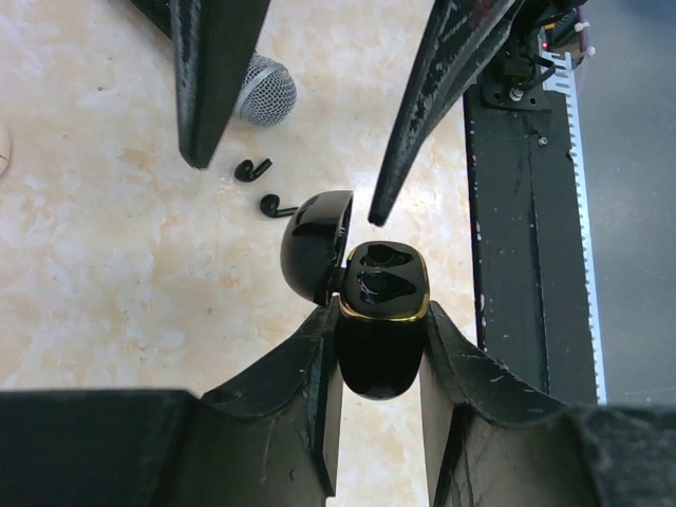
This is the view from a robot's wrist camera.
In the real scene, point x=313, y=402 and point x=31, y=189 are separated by 33.0 cm, point to point.
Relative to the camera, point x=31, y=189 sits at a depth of 33.1 cm.
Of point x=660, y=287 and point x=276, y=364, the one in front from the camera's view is point x=276, y=364.
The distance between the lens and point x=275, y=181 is 37.3 cm.
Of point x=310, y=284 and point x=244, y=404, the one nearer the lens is point x=244, y=404.
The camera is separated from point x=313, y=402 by 8.2 cm.
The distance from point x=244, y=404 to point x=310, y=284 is 5.4 cm.
